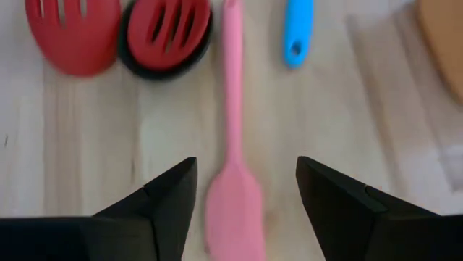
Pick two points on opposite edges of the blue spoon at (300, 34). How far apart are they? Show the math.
Physical size ≈ 2.3 cm
Edges: (283, 34), (312, 34)
Size in pixels = 312 - 283 = 29 px
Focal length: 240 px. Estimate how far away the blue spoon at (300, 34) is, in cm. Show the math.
Distance = focal length * physical size / size in pixels = 240 * 2.3 / 29 = 19.0 cm
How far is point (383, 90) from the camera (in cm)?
18.3
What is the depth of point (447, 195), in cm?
16.5
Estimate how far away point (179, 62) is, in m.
0.178
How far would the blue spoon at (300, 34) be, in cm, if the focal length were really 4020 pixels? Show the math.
Distance = focal length * physical size / size in pixels = 4020 * 2.3 / 29 = 318.8 cm
